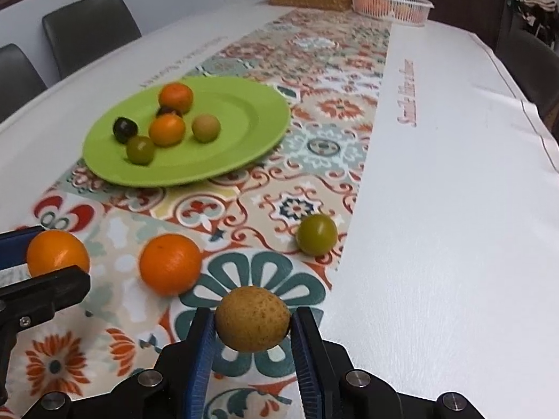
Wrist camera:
Prompt: Answer true or false: the smaller orange fruit located at (166, 131) is to the right of the round brown fruit located at (252, 321).
Response: false

Prompt: In which direction, rightward or leftward from the camera, would a sideways sweep of the round brown fruit located at (252, 321) bring it into contact with the smaller orange fruit located at (166, 131)?
Response: leftward

Prompt: If this photo were printed as a transparency, would the tangerine located at (169, 261) appear on the right or left when viewed face-up?
Response: left

